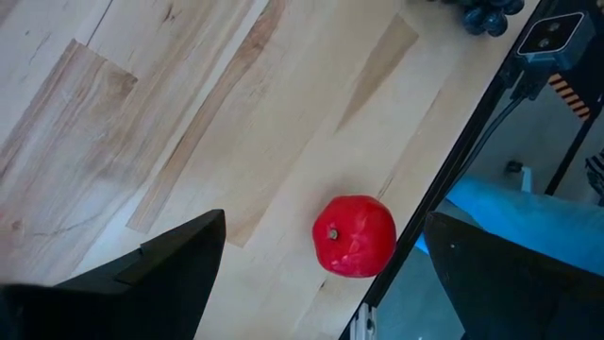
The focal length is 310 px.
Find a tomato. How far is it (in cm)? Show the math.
Location: (354, 235)
Opposite edges: (312, 236), (395, 236)
Apparent size = 395 - 312 = 83 px
Actual size ≈ 6.5 cm
Distance = focal length · actual size / apparent size = 310 · 6.5 / 83 = 24.3 cm
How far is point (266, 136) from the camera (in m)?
0.25
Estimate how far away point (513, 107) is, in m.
0.31
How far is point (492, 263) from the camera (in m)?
0.08
